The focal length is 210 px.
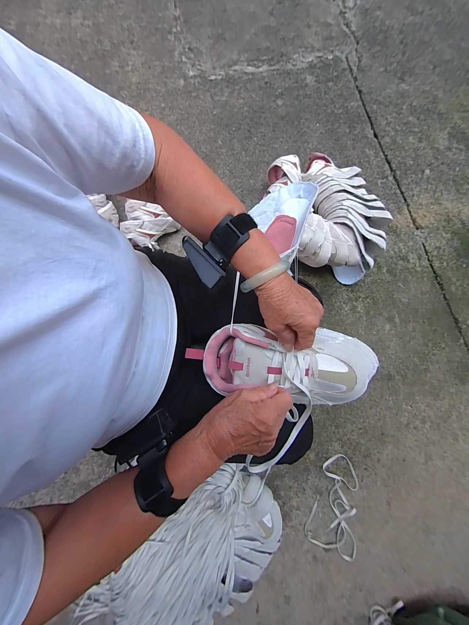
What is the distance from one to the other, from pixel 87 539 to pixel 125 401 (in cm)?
12.8

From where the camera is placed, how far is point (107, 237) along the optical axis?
209 mm

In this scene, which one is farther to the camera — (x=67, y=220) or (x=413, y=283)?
(x=413, y=283)

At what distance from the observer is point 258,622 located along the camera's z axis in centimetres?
65.5

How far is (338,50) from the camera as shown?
1.104 metres

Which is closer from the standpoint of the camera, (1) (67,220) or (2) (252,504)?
(1) (67,220)

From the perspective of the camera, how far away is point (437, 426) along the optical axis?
0.739 m

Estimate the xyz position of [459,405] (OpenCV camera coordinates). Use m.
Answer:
(0.789, 0.327, 0.753)

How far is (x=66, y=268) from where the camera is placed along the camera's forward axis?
17.6cm

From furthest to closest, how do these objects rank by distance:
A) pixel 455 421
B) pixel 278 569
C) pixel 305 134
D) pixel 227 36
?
pixel 227 36 → pixel 305 134 → pixel 455 421 → pixel 278 569

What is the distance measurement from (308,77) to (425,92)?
577 mm

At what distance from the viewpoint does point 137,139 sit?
204 millimetres

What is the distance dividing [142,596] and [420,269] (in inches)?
52.37

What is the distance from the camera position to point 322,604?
2.113 ft

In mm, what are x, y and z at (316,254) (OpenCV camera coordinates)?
(274, -194, 722)

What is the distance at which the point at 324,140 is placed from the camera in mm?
993

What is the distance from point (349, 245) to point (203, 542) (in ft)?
3.059

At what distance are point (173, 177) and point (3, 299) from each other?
0.609 feet

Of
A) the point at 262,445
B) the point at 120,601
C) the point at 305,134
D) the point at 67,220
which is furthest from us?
the point at 305,134

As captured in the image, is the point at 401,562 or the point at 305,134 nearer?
the point at 401,562

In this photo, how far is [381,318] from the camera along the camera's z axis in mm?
820

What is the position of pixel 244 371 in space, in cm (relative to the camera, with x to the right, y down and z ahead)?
(1.5, 8.8, 32.3)

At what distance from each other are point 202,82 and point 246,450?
154.9 centimetres
